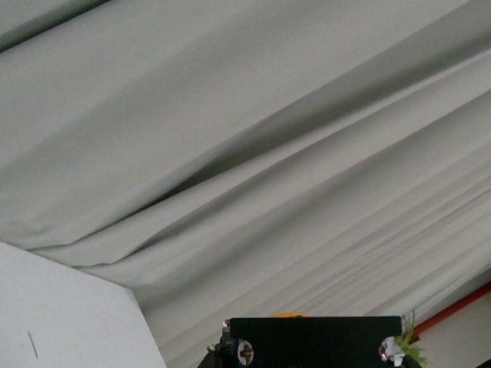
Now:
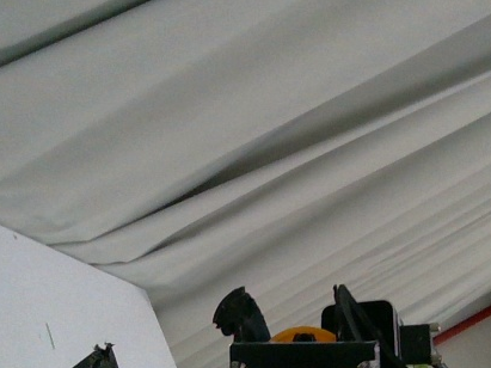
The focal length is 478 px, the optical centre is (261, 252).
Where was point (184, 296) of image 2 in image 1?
[172, 294]
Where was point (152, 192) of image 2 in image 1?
[133, 192]
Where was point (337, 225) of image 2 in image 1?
[324, 216]
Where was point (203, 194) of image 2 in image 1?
[186, 191]
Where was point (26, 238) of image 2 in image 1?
[5, 243]
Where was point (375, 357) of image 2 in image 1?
moved
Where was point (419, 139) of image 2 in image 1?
[405, 127]
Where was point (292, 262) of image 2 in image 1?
[280, 255]
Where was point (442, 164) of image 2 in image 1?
[428, 151]
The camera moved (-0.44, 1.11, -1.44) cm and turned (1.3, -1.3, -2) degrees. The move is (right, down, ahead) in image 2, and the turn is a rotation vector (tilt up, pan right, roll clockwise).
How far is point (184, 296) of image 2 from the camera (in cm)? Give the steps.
In image 1: (172, 294)
Lens distortion: small
With the camera's turn undone = (172, 294) rotated by (-1.3, 1.3, 2) degrees = (181, 302)
Parallax in y = 302 - 296 = 6 px, too small to triangulate
Depth by eye ~ 105.9 cm
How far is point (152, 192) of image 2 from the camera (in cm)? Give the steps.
In image 1: (133, 192)
Lens distortion: small
With the camera's turn undone = (133, 192) rotated by (-1.3, 1.3, 2) degrees = (147, 199)
Parallax in y = 199 - 192 = 7 px, too small to triangulate
Depth by eye ~ 68.2 cm
